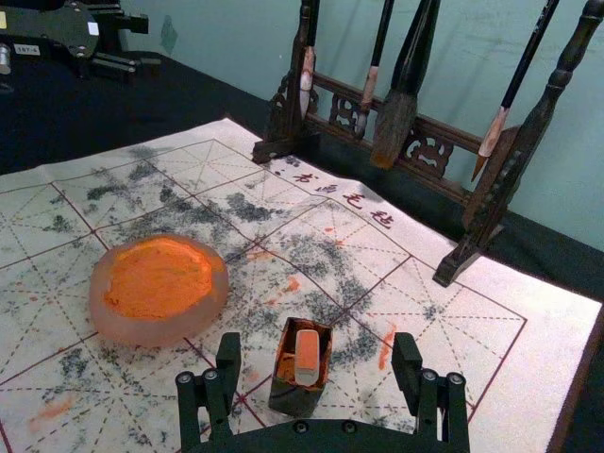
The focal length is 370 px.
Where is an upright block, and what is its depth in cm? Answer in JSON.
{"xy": [306, 356], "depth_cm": 17.3}
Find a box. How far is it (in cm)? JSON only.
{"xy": [295, 400], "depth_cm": 19.3}
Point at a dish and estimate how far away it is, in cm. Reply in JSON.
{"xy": [160, 282], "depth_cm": 26.1}
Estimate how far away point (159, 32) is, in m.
0.775
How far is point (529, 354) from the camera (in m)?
0.256
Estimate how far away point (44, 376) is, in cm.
21.3
